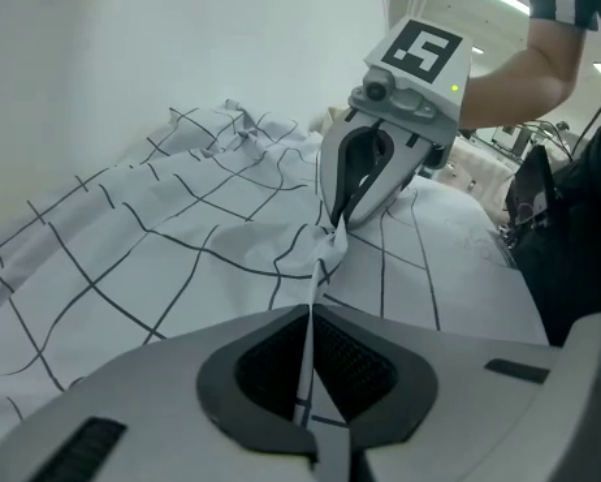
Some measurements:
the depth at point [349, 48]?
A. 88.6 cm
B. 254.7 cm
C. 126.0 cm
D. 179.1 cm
A.
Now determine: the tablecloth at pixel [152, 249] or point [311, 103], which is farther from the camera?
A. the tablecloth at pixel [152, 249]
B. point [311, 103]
B.
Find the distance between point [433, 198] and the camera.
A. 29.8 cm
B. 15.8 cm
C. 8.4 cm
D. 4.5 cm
A.
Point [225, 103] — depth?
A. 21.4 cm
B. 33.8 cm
B.
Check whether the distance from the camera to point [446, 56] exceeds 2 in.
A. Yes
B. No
A.
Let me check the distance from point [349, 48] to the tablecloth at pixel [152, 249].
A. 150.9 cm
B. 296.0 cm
A.
